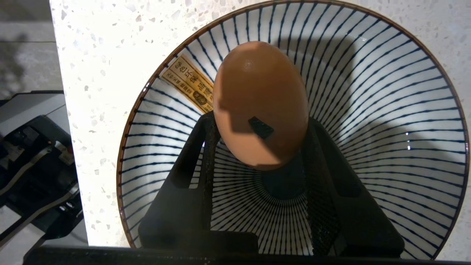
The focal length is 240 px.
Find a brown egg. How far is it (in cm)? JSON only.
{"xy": [259, 93], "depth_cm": 9.1}
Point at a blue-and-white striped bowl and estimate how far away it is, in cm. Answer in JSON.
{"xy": [385, 107], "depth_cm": 12.2}
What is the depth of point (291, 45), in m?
0.11
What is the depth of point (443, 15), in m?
0.13
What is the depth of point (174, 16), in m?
0.12
